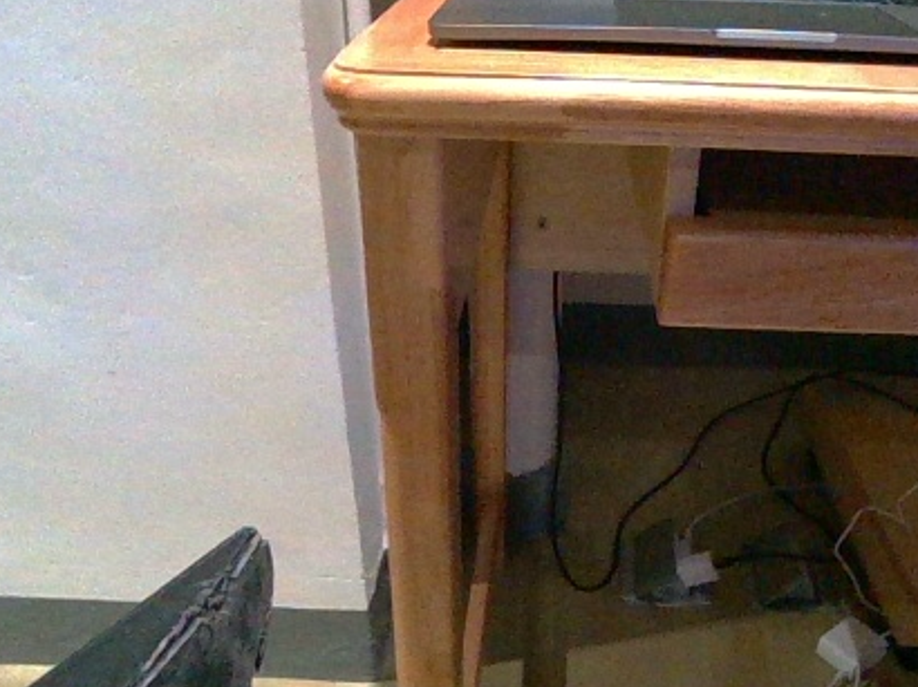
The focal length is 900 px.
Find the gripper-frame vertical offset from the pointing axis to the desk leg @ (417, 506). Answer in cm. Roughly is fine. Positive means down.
22
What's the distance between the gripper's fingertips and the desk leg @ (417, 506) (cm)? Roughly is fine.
38
